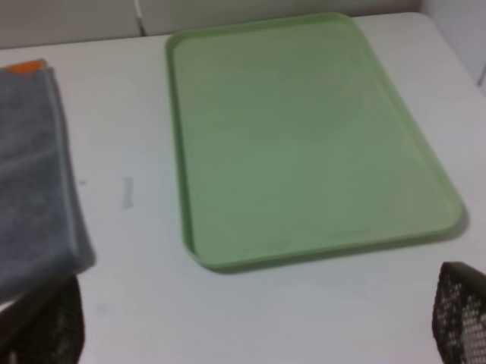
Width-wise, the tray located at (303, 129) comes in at twenty-five centimetres.
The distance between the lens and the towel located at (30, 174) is forty-seven centimetres.
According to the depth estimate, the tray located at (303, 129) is fifty centimetres from the camera.
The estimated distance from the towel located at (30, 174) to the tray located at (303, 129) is twenty-nine centimetres.
